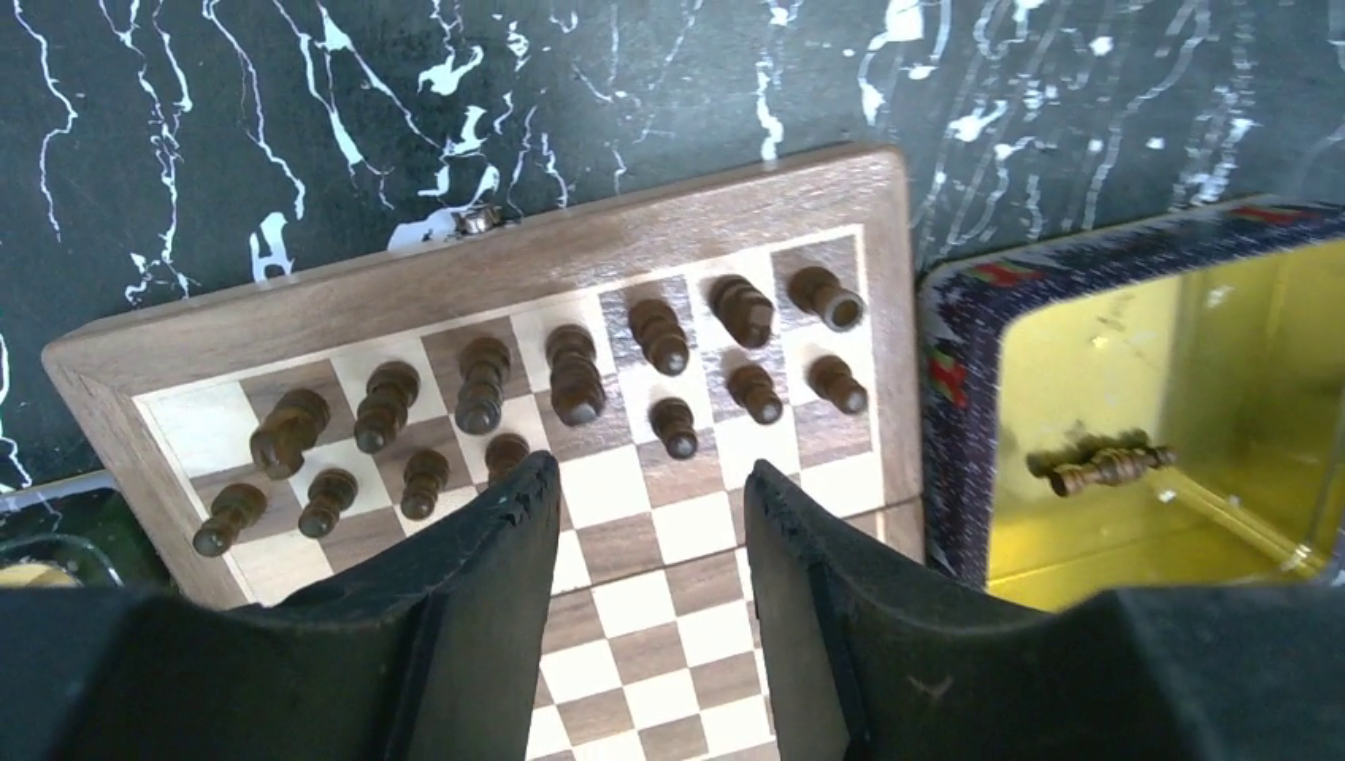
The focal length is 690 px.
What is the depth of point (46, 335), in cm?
23.3
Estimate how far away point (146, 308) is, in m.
0.235
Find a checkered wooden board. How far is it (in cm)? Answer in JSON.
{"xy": [651, 688], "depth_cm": 30.8}
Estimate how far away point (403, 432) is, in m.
0.242
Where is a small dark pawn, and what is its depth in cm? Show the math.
Location: (240, 503)
Endpoints: (195, 550), (257, 488)
Size in pixels = √((257 - 195)² + (550 - 488)²) = 88 px
Physical size ≈ 2.7 cm
Depth = focal length × physical size / size in pixels = 690 × 2.7 / 88 = 21.2 cm
